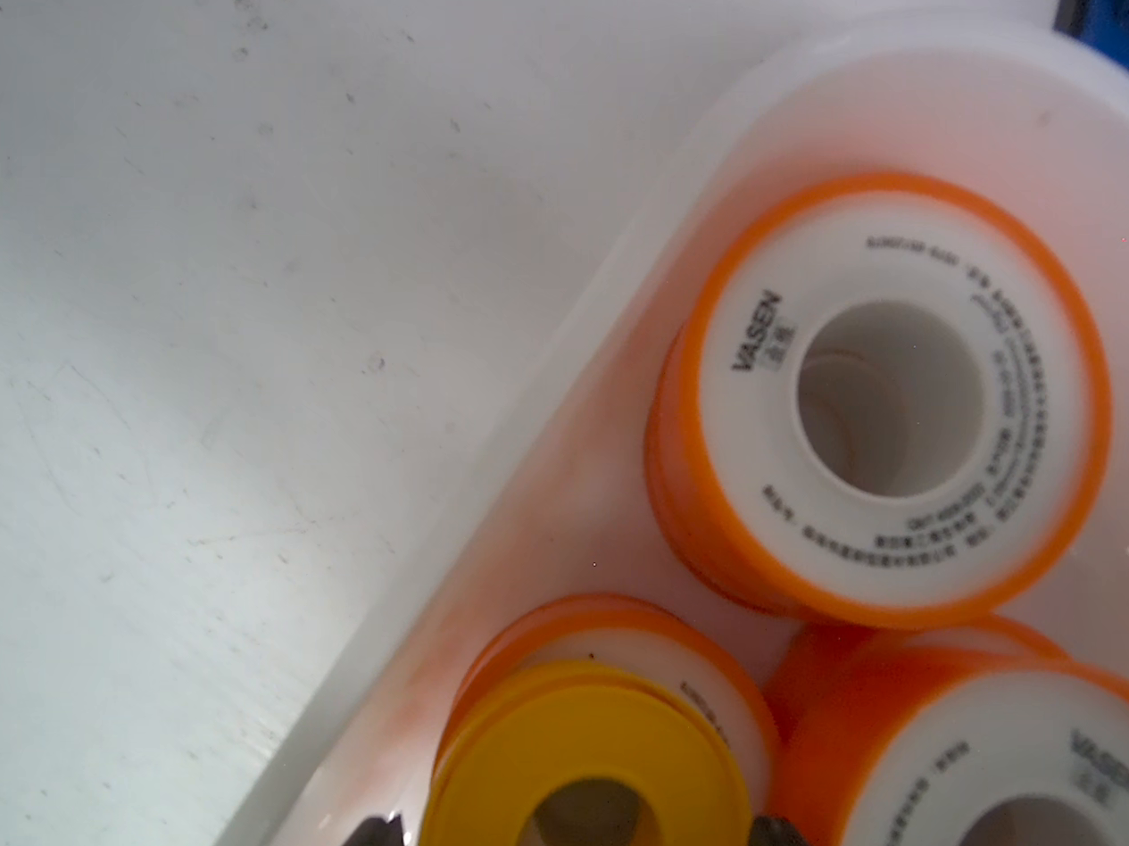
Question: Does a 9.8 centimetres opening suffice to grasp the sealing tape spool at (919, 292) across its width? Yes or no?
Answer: Yes

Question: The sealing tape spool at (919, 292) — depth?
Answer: The distance from the camera to the sealing tape spool at (919, 292) is 10.0 centimetres.

